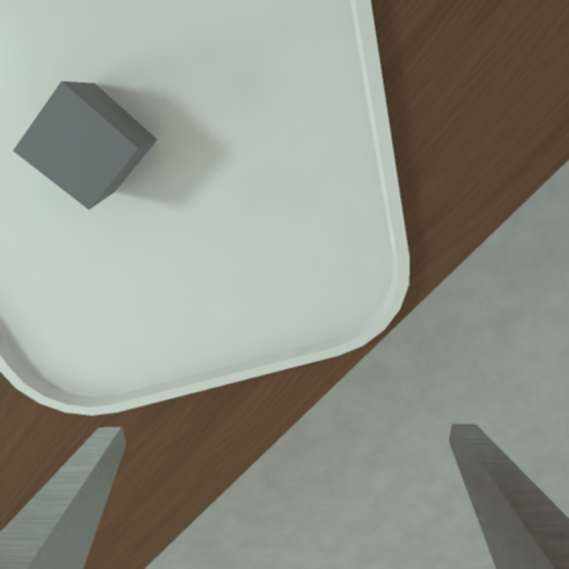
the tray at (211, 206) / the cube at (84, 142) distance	2.8 inches
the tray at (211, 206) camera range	9.1 inches
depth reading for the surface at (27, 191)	8.7 inches
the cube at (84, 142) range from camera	7.0 inches
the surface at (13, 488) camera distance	12.4 inches
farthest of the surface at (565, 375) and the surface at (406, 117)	the surface at (565, 375)
